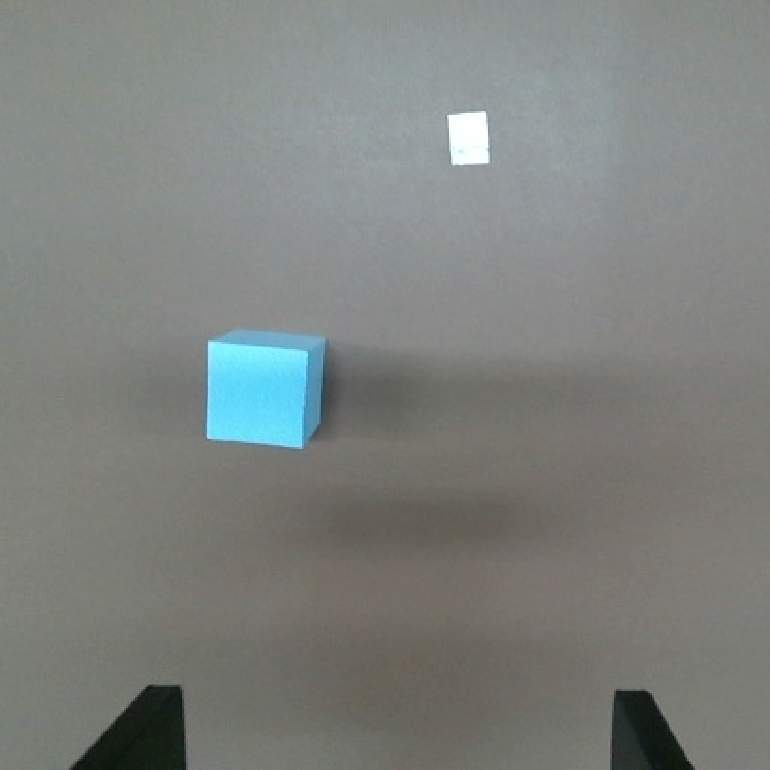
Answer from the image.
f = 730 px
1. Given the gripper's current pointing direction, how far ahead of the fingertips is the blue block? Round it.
approx. 28 centimeters
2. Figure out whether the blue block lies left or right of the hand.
left
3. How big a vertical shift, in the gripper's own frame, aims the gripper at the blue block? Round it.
up: 7 centimeters
